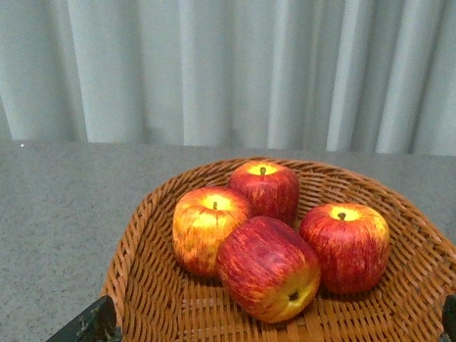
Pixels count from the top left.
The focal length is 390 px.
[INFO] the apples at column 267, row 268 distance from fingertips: 15.3 cm
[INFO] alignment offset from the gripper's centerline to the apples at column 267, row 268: 1.0 cm to the right, then 8.5 cm down
